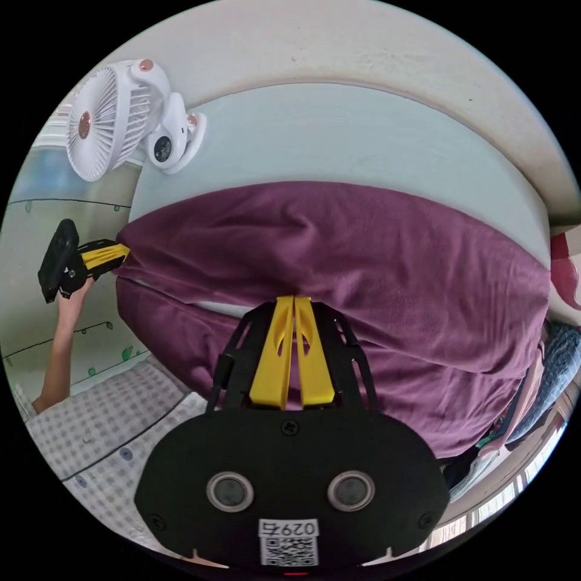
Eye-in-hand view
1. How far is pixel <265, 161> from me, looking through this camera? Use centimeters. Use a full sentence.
Relative to the camera, pixel <265, 161> sits at a depth of 19.1 centimeters.
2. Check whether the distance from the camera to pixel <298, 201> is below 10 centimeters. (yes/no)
no
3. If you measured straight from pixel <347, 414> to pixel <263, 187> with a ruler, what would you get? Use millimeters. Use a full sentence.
Between pixel <347, 414> and pixel <263, 187>, the distance is 234 millimeters.
